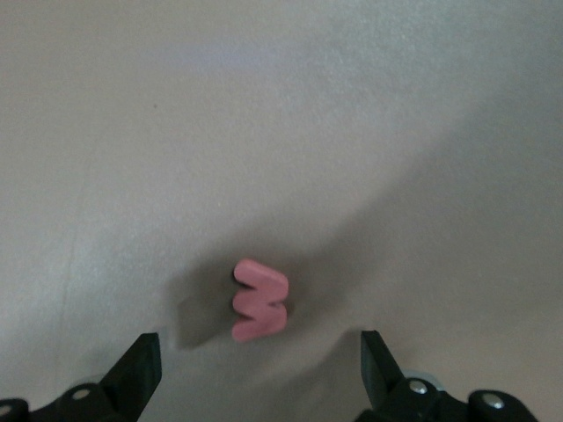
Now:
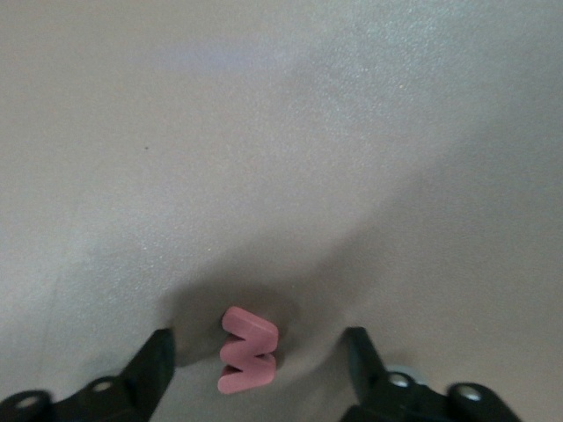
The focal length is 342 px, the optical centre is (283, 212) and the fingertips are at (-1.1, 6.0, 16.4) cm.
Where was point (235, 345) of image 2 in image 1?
[247, 294]
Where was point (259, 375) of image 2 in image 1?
[271, 323]
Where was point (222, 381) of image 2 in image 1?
[235, 329]
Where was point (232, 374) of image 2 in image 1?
[245, 323]
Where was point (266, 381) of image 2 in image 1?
[278, 329]
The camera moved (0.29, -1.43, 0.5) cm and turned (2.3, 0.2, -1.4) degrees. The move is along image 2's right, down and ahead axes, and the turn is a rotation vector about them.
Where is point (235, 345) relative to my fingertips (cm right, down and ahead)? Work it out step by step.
In image 1: (247, 294)
Lens distortion: small
Corrected for the turn = (247, 294) rotated by (-2.3, -0.2, 1.4) degrees = (243, 308)
Disparity in y = 308 − 345 = -37 px
Pixels from centre = 308 − 212 = 96 px
Depth = (focal length × move down − pixels from centre × move ahead) ÷ disparity = (342 × (-1.43) − 96 × 0.5) ÷ (-37) = (-489.06 − 48) ÷ (-37) = -537.06 ÷ (-37) = 14.5 cm
Right of the camera = (x − centre x) × depth ÷ focal length = (235 − 283) × 14.5 ÷ 342 = -2.0 cm
Down from the camera = (y − centre y) × depth ÷ focal length = (345 − 212) × 14.5 ÷ 342 = 5.6 cm
From the fingertips = (right, down, depth) − fingertips = (-2.0, 5.6, 14.5) − (-1.1, 6.0, 16.4) = (-0.9, -0.4, -1.9) cm
Would closing now pinch that exact spot? yes
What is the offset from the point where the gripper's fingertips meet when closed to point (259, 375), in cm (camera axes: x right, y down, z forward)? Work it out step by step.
In image 1: (271, 323)
Lens distortion: small
Corrected for the turn = (271, 323) rotated by (-2.3, -0.2, 1.4) degrees = (267, 338)
Disparity in y = 338 − 375 = -37 px
Pixels from centre = 338 − 212 = 126 px
Depth = (focal length × move down − pixels from centre × move ahead) ÷ disparity = (342 × (-1.43) − 126 × 0.5) ÷ (-37) = (-489.06 − 63) ÷ (-37) = -552.06 ÷ (-37) = 14.9 cm
Right of the camera = (x − centre x) × depth ÷ focal length = (259 − 283) × 14.9 ÷ 342 = -1.0 cm
Down from the camera = (y − centre y) × depth ÷ focal length = (375 − 212) × 14.9 ÷ 342 = 7.1 cm
From the fingertips = (right, down, depth) − fingertips = (-1.0, 7.1, 14.9) − (-1.1, 6.0, 16.4) = (0.1, 1.1, -1.5) cm
Would closing now pinch that exact spot? maybe
